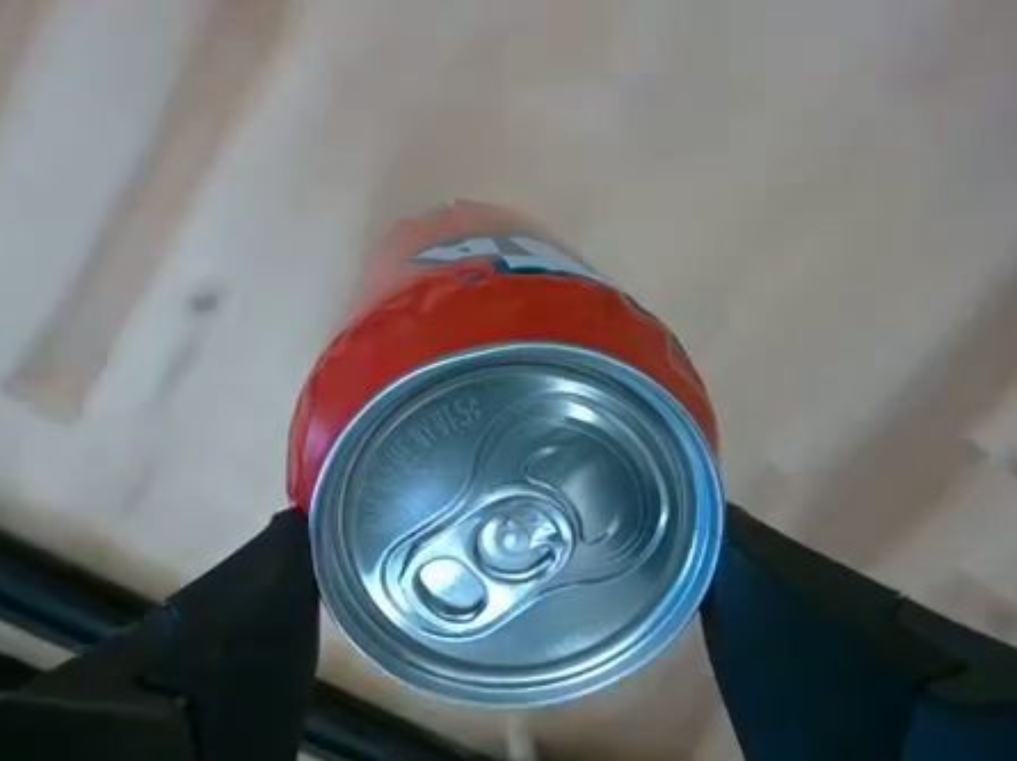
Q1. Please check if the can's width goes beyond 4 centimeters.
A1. yes

